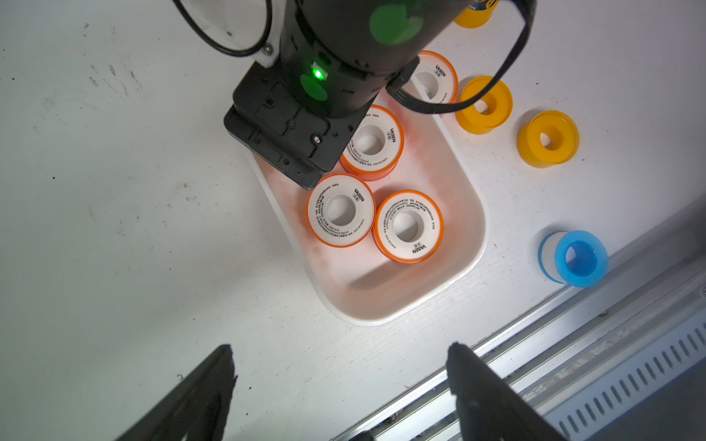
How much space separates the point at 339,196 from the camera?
0.851 feet

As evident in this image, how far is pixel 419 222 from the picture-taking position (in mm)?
260

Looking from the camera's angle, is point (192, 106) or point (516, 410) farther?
point (192, 106)

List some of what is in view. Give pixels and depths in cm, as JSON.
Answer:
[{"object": "blue spool", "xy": [580, 259], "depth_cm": 26.3}]

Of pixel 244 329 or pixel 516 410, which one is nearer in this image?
pixel 516 410

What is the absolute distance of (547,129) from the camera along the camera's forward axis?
27.4cm

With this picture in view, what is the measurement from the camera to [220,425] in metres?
0.085

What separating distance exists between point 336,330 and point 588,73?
40.3cm

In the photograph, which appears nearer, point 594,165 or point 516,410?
point 516,410

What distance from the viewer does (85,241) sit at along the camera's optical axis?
27.6cm

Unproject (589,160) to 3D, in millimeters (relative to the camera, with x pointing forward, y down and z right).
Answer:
(282, -61, 274)

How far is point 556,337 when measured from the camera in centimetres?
26.8

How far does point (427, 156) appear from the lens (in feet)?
0.838

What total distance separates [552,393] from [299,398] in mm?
268

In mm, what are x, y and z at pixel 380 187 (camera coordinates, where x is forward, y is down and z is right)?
(277, -31, 34)

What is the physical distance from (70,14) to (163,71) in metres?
0.136

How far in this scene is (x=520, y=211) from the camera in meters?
0.277

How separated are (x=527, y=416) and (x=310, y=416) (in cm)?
26.5
